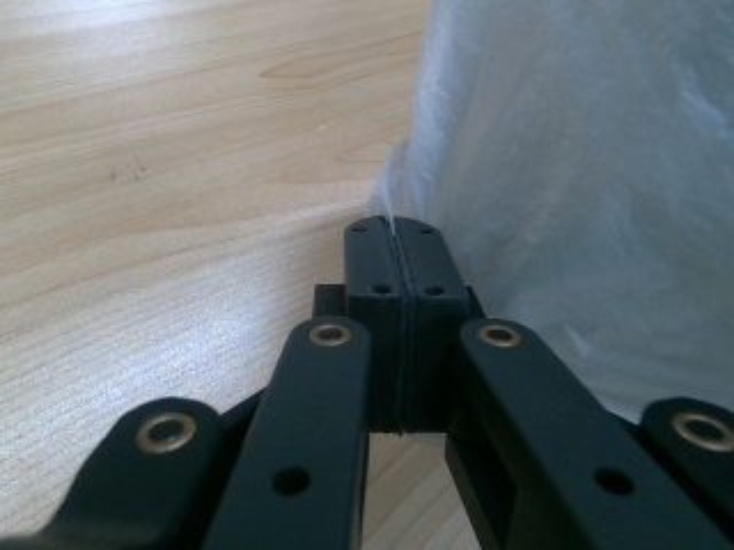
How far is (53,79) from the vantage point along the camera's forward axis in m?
0.196

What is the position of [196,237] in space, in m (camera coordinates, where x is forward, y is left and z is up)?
(0.186, 0.064, 0.014)

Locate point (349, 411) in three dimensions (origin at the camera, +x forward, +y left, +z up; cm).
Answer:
(6.2, 0.2, -1.7)

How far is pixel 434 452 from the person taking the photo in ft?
0.588

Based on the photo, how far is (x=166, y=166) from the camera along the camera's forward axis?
0.195 metres

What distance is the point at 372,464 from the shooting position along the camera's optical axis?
0.559 feet

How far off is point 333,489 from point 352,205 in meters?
0.172

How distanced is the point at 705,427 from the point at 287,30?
24.7 centimetres

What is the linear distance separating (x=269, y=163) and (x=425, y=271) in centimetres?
13.3

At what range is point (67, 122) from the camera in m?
0.190

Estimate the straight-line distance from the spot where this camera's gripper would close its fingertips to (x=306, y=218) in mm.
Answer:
103

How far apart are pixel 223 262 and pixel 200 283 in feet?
0.039

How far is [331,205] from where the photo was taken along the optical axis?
211 millimetres

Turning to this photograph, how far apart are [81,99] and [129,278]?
8.2cm

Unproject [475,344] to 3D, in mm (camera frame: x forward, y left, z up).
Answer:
(77, -17, -11)

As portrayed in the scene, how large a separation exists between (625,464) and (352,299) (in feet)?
0.160

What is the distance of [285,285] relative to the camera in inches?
7.45

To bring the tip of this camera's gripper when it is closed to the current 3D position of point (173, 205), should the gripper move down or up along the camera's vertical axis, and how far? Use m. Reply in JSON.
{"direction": "up", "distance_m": 0.022}

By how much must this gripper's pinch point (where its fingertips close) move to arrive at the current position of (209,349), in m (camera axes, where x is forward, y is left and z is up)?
(0.063, 0.057, -0.030)

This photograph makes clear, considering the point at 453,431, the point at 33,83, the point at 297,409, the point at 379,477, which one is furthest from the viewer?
the point at 33,83

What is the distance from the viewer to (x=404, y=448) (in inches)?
6.93

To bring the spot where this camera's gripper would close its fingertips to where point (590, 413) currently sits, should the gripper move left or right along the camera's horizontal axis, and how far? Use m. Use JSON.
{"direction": "right", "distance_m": 0.025}

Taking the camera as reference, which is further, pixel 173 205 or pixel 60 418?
pixel 173 205

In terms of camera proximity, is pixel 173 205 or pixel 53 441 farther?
pixel 173 205

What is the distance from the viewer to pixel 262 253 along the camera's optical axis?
0.192 m

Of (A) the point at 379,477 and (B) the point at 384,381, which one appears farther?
(A) the point at 379,477

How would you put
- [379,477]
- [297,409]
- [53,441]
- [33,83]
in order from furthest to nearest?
1. [33,83]
2. [379,477]
3. [53,441]
4. [297,409]
